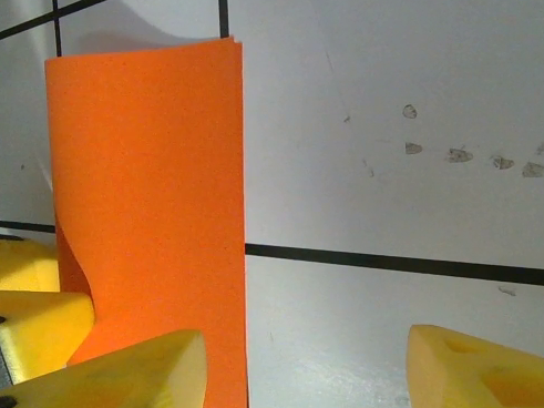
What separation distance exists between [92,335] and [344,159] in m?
0.137

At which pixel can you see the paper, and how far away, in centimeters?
[151, 230], 17.1 centimeters

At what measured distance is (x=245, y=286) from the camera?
0.154m

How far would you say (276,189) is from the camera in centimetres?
14.1

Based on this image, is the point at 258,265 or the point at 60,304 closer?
the point at 258,265

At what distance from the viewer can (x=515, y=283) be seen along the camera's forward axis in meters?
0.104

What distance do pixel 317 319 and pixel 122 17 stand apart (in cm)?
13.9

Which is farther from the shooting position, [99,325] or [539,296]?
[99,325]

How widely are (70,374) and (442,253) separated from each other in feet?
0.291

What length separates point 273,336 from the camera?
149 mm

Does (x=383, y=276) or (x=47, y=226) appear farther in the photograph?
(x=47, y=226)

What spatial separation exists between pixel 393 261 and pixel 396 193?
0.75 inches

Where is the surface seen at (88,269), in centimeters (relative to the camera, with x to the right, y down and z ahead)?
(-7.8, 2.8, 19.0)

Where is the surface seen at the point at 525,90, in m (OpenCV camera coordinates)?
(0.059, -0.026, 0.098)

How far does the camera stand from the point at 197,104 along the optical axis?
0.155 meters

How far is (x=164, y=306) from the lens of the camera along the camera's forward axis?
0.570 feet

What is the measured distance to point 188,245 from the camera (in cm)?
16.4

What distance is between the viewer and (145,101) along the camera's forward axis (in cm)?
16.4
